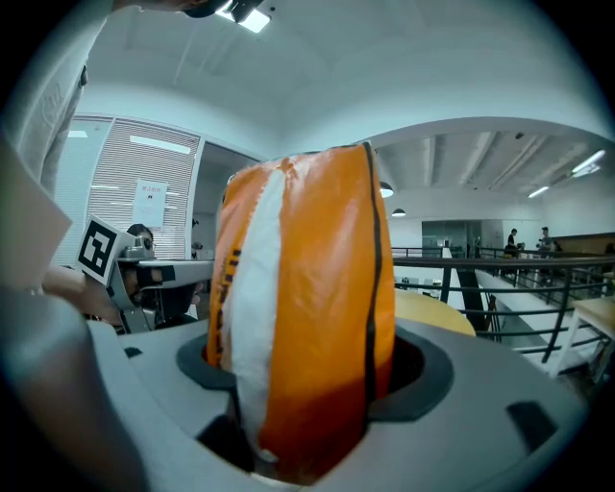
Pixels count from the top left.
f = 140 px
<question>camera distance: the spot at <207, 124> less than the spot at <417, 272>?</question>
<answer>Yes.</answer>
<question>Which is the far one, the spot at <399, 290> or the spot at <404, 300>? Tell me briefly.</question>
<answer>Looks like the spot at <399, 290>.</answer>
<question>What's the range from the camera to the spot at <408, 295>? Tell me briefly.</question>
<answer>It's about 0.80 m away.</answer>
